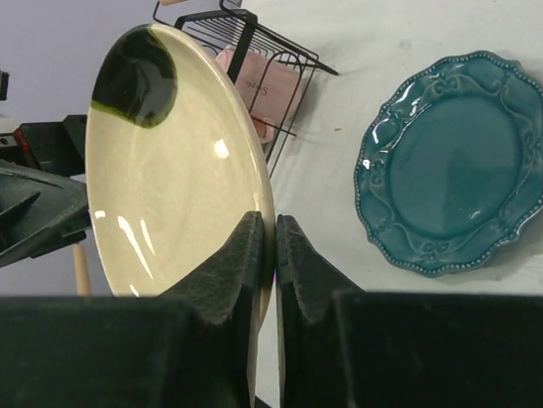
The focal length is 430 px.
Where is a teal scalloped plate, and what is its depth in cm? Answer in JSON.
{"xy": [454, 174], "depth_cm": 38.6}
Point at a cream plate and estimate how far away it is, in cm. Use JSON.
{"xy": [176, 174], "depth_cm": 20.1}
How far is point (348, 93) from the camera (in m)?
0.555
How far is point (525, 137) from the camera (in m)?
0.335
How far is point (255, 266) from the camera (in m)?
0.100
